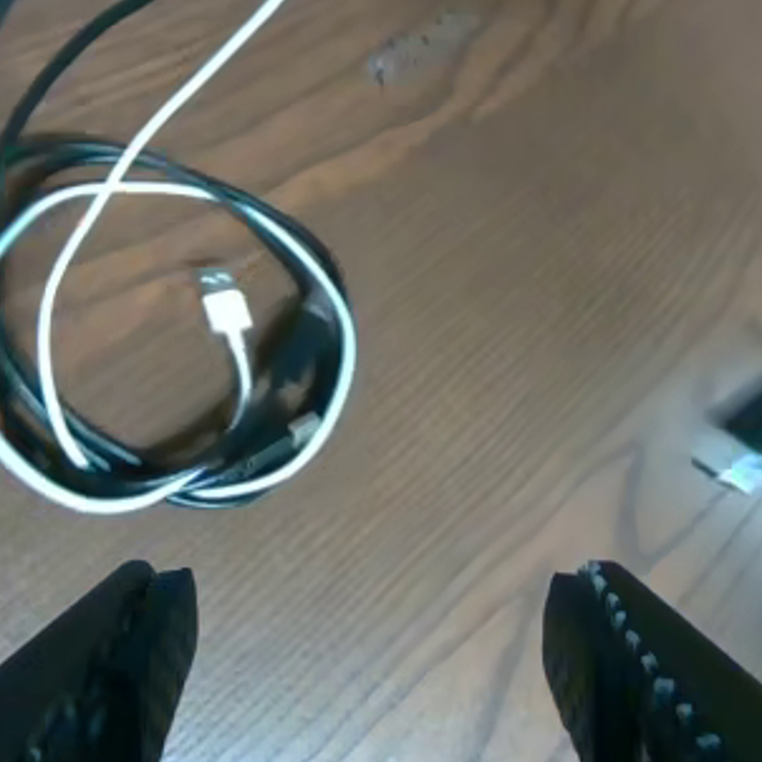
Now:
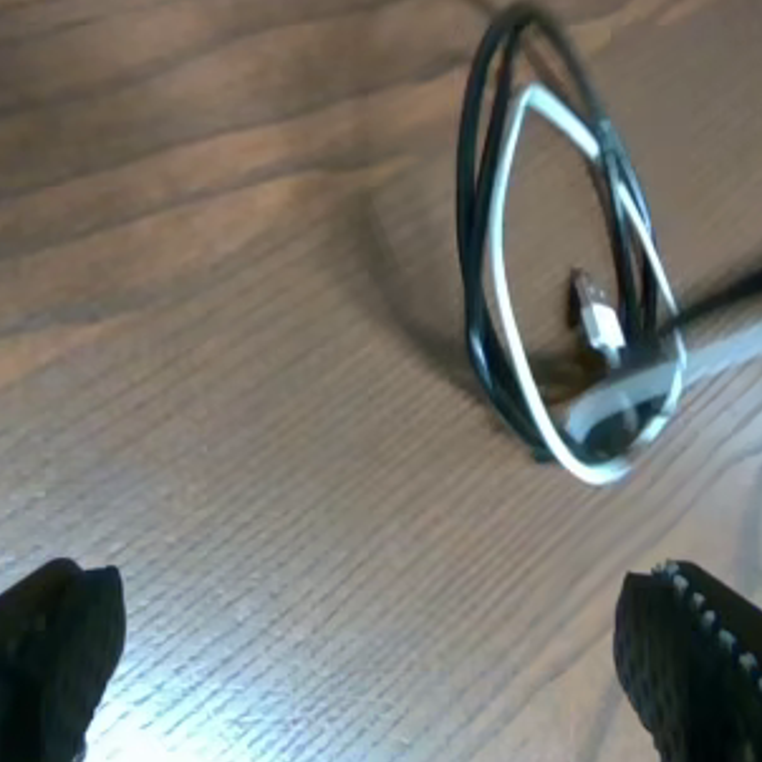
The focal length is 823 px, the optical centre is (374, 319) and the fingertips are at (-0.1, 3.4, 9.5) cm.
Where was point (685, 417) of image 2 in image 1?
[544, 432]
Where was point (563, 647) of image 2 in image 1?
[449, 632]
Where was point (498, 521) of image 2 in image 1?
[373, 528]
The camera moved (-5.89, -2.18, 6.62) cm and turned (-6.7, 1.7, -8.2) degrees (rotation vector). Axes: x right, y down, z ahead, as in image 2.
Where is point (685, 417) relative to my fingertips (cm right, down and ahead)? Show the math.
In image 1: (544, 432)
Lens distortion: small
Corrected for the turn = (544, 432) rotated by (6.7, -1.7, 8.2) degrees = (506, 356)
Parallax in x = 506 − 685 = -179 px
Pixels from centre = 506 − 374 = 132 px
Depth = (focal length × move right − pixels from centre × move ahead) ÷ parallax = (823 × (-5.89) − 132 × 6.62) ÷ (-179) = (-4847.47 − 873.84) ÷ (-179) = -5721.31 ÷ (-179) = 32.0 cm
Right of the camera = (x − centre x) × depth ÷ focal length = (685 − 374) × 32.0 ÷ 823 = 12.1 cm
Down from the camera = (y − centre y) × depth ÷ focal length = (417 − 319) × 32.0 ÷ 823 = 3.8 cm
From the fingertips = (right, down, depth) − fingertips = (12.1, 3.8, 32.0) − (-0.1, 3.4, 9.5) = (12.2, 0.4, 22.5) cm
Would the fingertips close on that exact spot? no
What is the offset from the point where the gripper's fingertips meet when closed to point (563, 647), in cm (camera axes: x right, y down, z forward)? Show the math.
In image 1: (449, 632)
Lens distortion: small
Corrected for the turn = (449, 632) rotated by (6.7, -1.7, 8.2) degrees = (385, 531)
Parallax in x = 385 − 563 = -178 px
Pixels from centre = 385 − 374 = 11 px
Depth = (focal length × move right − pixels from centre × move ahead) ÷ parallax = (823 × (-5.89) − 11 × 6.62) ÷ (-178) = (-4847.47 − 72.82) ÷ (-178) = -4920.29 ÷ (-178) = 27.6 cm
Right of the camera = (x − centre x) × depth ÷ focal length = (563 − 374) × 27.6 ÷ 823 = 6.3 cm
Down from the camera = (y − centre y) × depth ÷ focal length = (647 − 319) × 27.6 ÷ 823 = 11.0 cm
From the fingertips = (right, down, depth) − fingertips = (6.3, 11.0, 27.6) − (-0.1, 3.4, 9.5) = (6.4, 7.6, 18.1) cm
Would the fingertips close on that exact spot? no
